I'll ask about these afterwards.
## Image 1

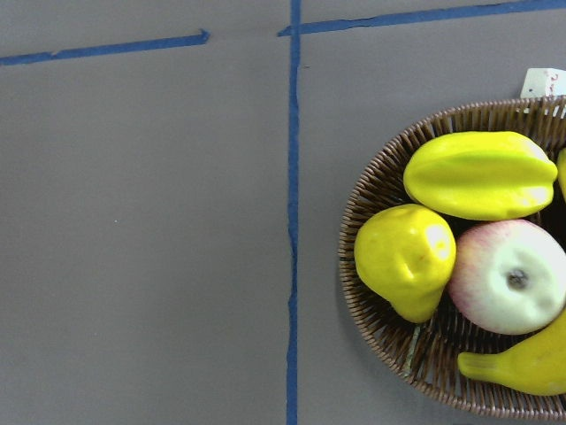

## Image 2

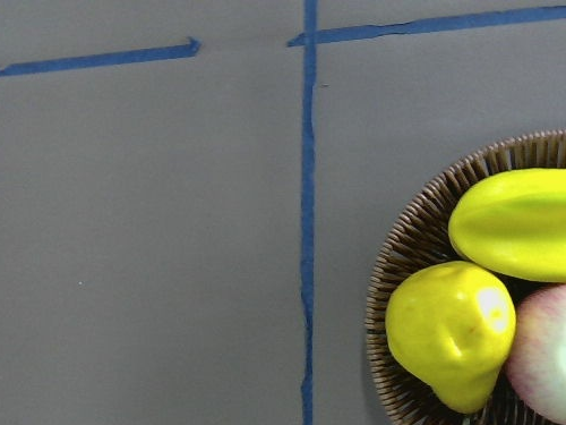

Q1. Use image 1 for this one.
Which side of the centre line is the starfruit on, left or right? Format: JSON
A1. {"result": "right"}

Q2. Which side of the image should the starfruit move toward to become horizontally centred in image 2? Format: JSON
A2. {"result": "left"}

